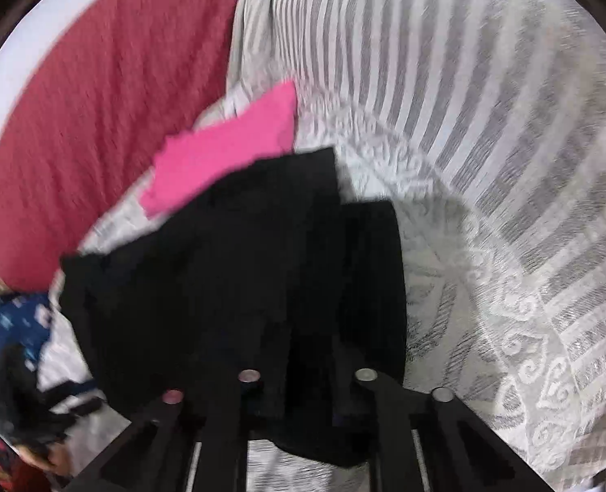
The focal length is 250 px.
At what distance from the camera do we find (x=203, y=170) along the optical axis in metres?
0.316

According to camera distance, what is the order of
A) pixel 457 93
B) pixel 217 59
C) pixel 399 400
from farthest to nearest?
pixel 217 59
pixel 457 93
pixel 399 400

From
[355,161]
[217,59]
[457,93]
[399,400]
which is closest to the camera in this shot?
[399,400]

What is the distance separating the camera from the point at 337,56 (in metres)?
0.209

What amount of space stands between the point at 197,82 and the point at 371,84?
333mm

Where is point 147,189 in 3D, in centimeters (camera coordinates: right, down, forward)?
(-25.9, -9.7, 35.2)

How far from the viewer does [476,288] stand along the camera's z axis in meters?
0.142

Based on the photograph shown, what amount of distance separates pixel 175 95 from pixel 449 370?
1.762 feet

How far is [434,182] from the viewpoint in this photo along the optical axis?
0.179 metres

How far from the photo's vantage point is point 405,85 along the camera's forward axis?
16.1 centimetres

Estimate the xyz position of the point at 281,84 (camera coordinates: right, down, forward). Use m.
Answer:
(-0.033, -0.243, 0.318)

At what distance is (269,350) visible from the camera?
89 mm

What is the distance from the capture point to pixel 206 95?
37.8 cm

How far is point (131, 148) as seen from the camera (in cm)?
38.2

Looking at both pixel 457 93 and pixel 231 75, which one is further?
pixel 231 75

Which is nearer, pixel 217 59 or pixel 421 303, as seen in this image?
pixel 421 303

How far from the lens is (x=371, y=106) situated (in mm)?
213

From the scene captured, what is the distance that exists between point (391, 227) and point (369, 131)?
0.377ft

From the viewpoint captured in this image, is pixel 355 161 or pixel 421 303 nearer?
pixel 421 303

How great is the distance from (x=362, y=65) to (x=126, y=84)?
1.359 feet

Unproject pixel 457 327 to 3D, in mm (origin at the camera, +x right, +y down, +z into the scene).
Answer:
(102, 53, 136)

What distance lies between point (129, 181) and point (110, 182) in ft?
0.159

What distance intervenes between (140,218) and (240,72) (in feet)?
1.019
